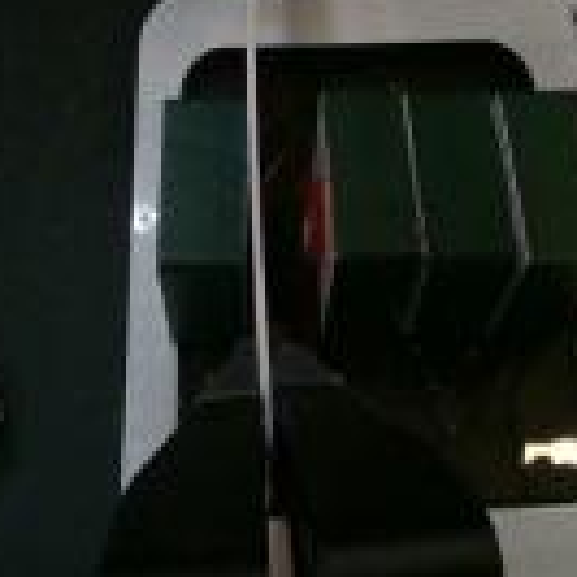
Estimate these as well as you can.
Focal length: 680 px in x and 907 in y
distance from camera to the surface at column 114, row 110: 24.3 centimeters.
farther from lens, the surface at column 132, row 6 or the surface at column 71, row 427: The surface at column 132, row 6.
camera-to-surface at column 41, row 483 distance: 19.5 centimeters.
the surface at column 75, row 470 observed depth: 19.8 centimeters.
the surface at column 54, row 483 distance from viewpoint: 19.6 centimeters.
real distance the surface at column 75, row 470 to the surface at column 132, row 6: 13.8 centimeters.
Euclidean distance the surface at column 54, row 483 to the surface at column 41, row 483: 0.4 centimeters.
